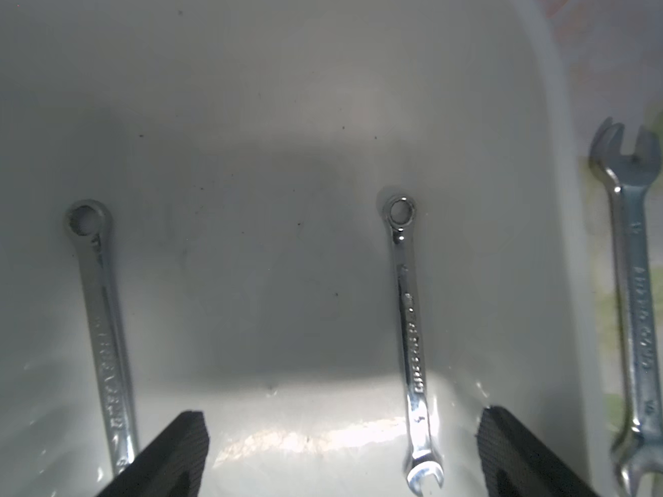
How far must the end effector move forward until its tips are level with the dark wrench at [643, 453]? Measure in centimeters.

2.4

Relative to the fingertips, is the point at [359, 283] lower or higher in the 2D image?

higher

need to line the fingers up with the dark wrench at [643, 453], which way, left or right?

right

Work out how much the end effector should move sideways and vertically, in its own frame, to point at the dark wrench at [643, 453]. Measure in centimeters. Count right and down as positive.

[12.8, 5.8]

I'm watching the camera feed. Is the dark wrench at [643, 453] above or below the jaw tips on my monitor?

below

